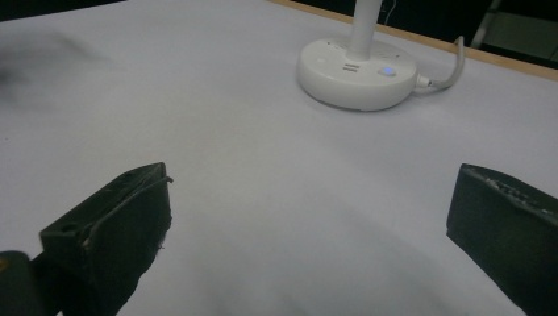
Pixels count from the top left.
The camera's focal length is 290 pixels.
the spot at (336, 249) vs the spot at (434, 191) closest: The spot at (336, 249).
the spot at (44, 285) to the spot at (141, 100) straight line: 24.8 cm.
closer: the spot at (533, 248) or the spot at (141, 100): The spot at (533, 248).
more distant of the spot at (445, 260) / the spot at (358, 175): The spot at (358, 175).
